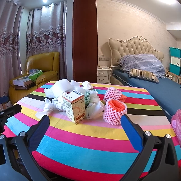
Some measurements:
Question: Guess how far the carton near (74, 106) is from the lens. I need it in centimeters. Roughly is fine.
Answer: It's roughly 25 cm from the lens.

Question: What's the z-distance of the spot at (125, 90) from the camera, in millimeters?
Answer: Close to 535 mm.

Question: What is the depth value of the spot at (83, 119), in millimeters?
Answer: Depth: 302 mm.

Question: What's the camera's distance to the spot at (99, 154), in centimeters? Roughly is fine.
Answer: Close to 18 cm.

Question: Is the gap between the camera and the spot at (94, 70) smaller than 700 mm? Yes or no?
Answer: no

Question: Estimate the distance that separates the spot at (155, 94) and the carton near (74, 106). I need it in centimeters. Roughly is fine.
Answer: That's roughly 94 cm.

